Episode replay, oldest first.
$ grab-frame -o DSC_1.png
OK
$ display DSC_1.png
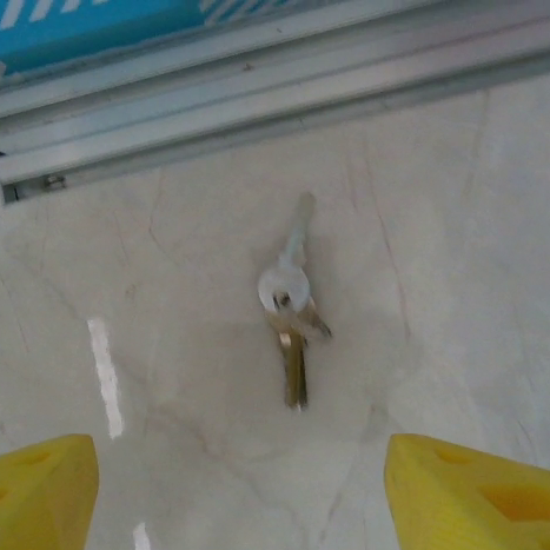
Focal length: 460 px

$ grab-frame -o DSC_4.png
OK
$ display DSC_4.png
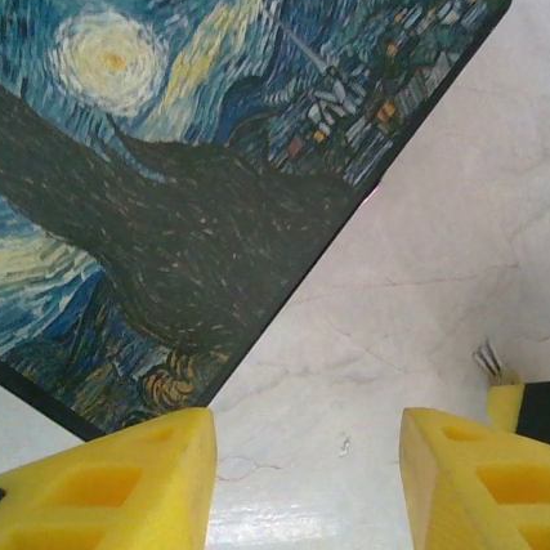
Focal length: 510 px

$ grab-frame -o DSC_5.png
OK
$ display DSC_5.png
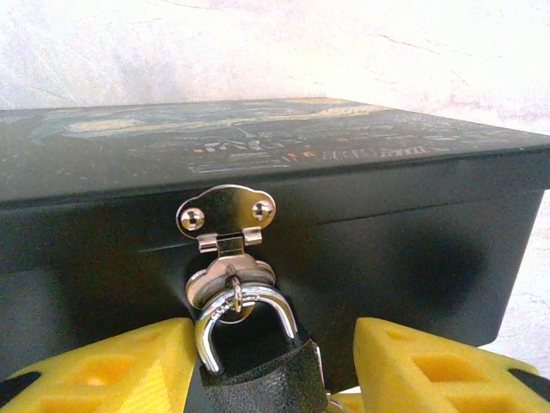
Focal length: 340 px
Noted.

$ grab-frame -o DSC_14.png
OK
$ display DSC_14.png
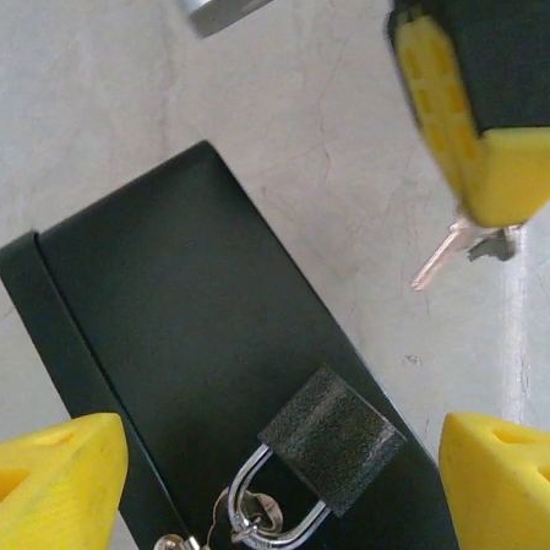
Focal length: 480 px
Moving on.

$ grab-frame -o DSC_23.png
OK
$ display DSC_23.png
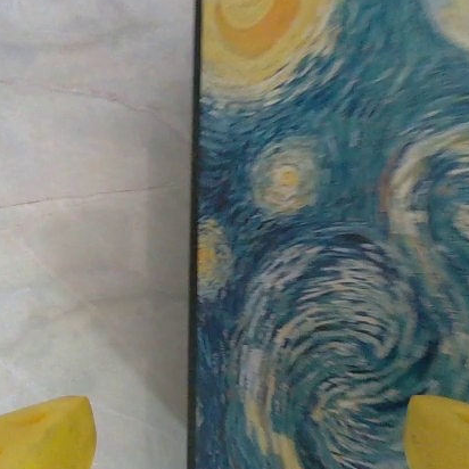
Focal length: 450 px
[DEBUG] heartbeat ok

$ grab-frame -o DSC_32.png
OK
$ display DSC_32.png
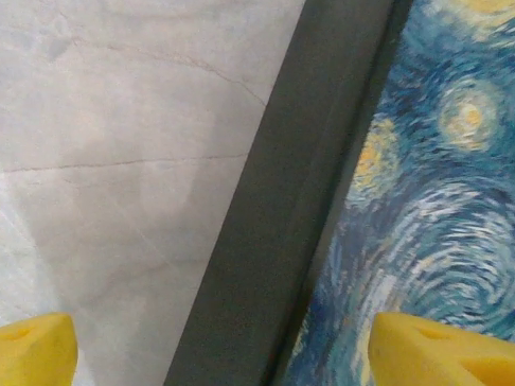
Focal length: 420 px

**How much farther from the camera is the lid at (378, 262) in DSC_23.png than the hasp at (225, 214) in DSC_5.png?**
0.034 m.

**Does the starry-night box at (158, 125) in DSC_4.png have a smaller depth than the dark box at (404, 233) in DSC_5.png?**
Nope.

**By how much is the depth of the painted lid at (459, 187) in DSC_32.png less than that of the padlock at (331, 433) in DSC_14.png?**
0.021 m.

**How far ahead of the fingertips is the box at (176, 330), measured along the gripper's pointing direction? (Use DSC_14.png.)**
0.060 m.

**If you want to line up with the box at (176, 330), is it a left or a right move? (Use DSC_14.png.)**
Left.

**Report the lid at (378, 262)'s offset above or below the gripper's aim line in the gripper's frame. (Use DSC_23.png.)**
Up: 0.021 m.

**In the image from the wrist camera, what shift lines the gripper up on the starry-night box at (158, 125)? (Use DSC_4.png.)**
Left: 0.044 m, up: 0.037 m.

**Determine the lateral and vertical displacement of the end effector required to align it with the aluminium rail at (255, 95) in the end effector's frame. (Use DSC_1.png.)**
Right: 0.006 m, up: 0.061 m.

